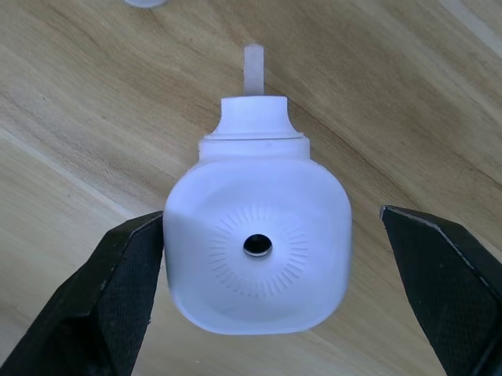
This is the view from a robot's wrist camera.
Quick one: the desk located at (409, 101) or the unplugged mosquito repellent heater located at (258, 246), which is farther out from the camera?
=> desk
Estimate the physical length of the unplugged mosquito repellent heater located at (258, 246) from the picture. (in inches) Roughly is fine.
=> 4
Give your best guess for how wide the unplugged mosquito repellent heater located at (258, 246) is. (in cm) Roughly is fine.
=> 5
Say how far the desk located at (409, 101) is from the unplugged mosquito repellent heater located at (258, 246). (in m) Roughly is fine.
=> 0.08
